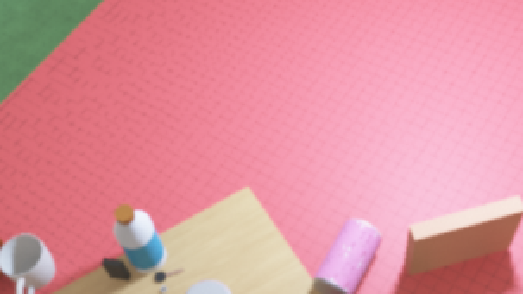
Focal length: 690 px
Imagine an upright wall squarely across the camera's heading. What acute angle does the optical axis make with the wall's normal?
approx. 54°
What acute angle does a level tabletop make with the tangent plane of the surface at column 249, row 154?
approx. 0°
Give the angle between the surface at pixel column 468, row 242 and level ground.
approx. 90°
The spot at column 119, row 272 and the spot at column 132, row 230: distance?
approx. 106 millimetres
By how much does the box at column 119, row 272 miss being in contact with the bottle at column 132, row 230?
approx. 11 millimetres
